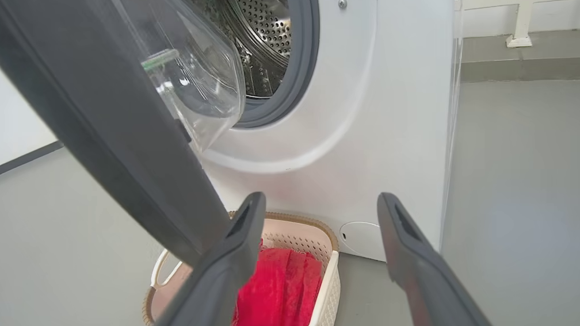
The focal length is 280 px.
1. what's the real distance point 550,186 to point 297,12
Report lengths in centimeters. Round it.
approximately 60 cm
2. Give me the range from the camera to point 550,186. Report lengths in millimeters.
approximately 512 mm
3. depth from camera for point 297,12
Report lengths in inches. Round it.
approximately 11 in
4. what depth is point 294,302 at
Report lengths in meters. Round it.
approximately 0.41 m
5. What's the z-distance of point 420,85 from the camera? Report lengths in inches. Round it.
approximately 10 in
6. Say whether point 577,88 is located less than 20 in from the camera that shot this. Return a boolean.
false
